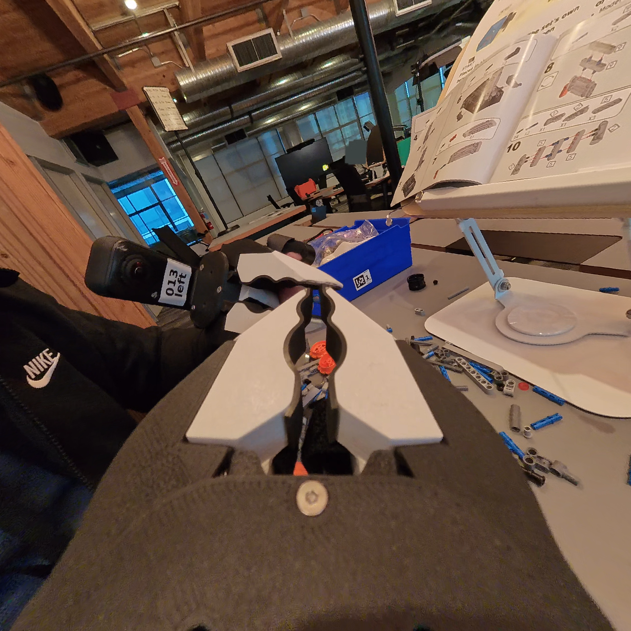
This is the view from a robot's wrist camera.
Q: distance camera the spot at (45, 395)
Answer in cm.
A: about 26.4 centimetres
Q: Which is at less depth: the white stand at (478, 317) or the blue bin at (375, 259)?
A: the white stand
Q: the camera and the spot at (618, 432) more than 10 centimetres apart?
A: yes
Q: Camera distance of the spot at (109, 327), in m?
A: about 0.394 metres
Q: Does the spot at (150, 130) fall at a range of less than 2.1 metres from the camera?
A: no
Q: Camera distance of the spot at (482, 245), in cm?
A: about 33.5 centimetres
